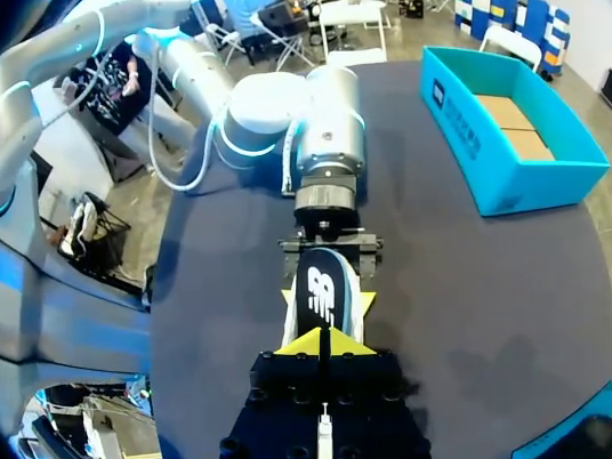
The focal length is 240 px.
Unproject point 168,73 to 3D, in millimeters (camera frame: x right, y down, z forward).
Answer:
(-276, -306, 340)

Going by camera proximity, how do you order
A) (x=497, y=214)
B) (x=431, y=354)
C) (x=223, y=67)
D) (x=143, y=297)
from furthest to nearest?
(x=143, y=297)
(x=223, y=67)
(x=497, y=214)
(x=431, y=354)

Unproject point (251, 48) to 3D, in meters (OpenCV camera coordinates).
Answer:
(-0.884, -2.740, 2.821)

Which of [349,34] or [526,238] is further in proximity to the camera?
[349,34]

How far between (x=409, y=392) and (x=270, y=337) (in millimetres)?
215

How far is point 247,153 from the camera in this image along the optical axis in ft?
1.19

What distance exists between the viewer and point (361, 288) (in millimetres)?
282

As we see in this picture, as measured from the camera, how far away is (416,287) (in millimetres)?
306

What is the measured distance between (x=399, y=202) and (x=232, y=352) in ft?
1.19

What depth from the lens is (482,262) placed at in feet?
0.95

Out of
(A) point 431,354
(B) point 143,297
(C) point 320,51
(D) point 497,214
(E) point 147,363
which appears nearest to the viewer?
(A) point 431,354

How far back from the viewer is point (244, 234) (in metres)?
0.42

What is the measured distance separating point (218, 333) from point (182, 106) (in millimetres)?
3301

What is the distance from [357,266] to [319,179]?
11.8 cm

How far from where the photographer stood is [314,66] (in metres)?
2.27

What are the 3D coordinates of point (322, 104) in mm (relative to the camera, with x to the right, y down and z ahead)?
(20, -176, 306)

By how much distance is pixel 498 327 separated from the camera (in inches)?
9.48

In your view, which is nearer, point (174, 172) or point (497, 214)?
point (497, 214)

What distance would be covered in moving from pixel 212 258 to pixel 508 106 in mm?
795

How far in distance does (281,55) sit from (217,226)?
3178 millimetres

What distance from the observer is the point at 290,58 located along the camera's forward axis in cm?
253.0

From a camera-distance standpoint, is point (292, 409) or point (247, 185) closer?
point (292, 409)

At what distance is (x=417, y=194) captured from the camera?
1.214 feet
